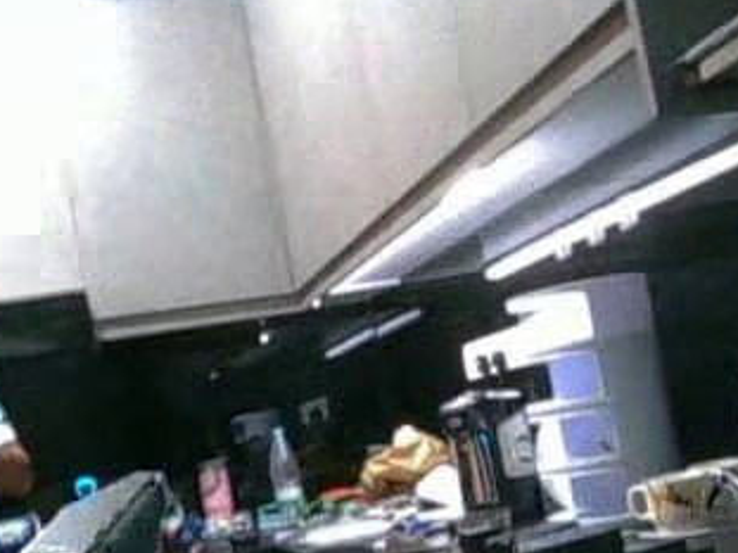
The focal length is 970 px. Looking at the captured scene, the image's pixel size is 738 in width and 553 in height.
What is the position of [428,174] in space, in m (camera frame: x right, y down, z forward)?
(0.088, -0.152, 1.505)

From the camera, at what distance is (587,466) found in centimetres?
144.3

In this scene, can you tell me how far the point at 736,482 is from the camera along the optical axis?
109mm

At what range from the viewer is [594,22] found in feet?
3.502

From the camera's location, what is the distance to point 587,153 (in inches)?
55.12

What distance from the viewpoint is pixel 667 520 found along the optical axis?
4.096 ft

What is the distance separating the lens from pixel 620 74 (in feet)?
3.605

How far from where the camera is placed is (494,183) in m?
1.489

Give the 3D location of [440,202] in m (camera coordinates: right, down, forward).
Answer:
(0.109, -0.112, 1.544)

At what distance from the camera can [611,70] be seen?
1.072 metres

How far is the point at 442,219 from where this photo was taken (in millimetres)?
1665
